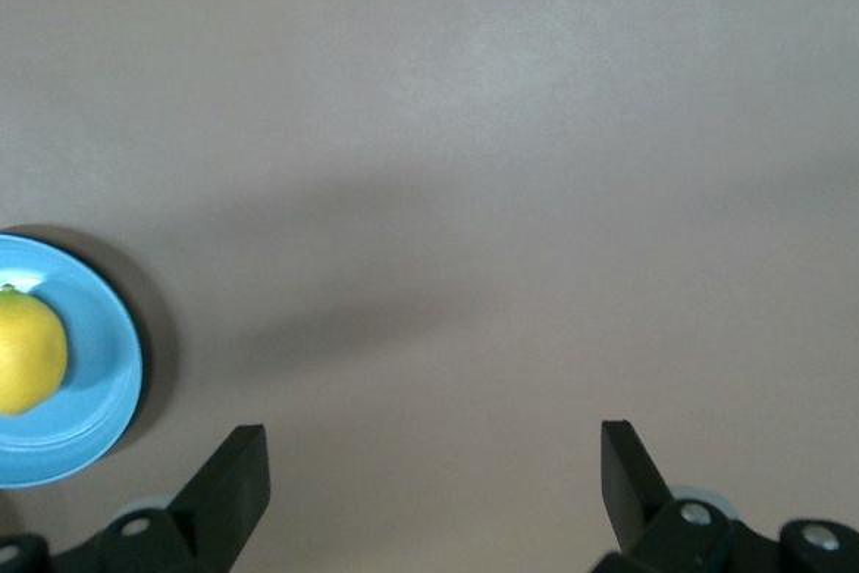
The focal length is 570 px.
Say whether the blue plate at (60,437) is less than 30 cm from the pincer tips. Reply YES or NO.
NO
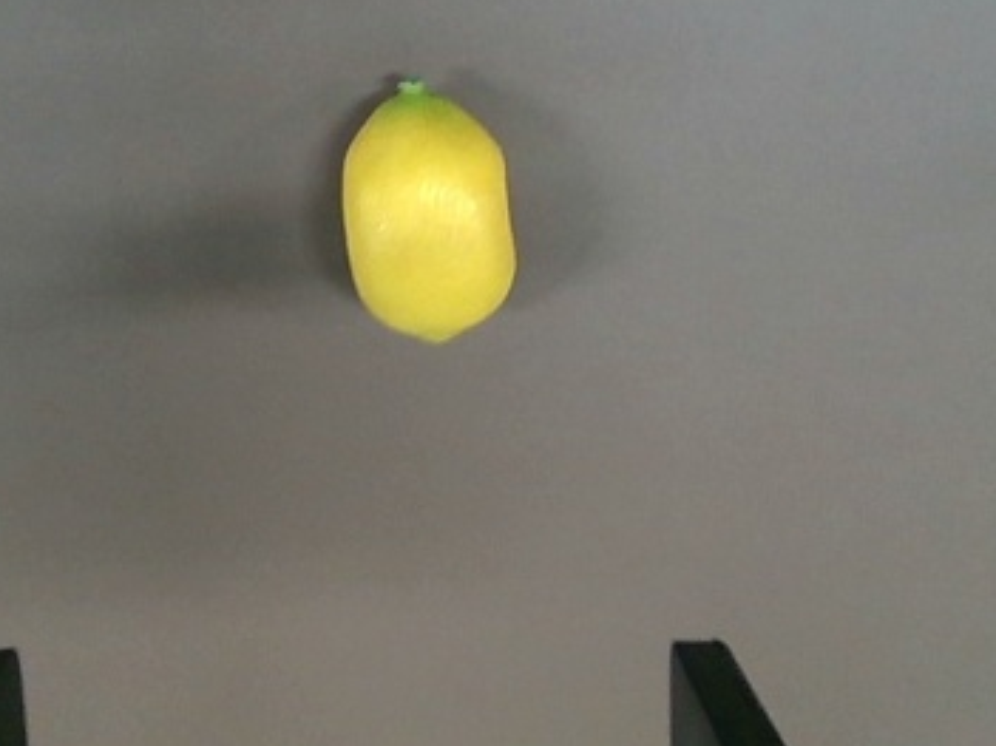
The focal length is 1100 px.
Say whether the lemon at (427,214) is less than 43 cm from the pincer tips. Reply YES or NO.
YES
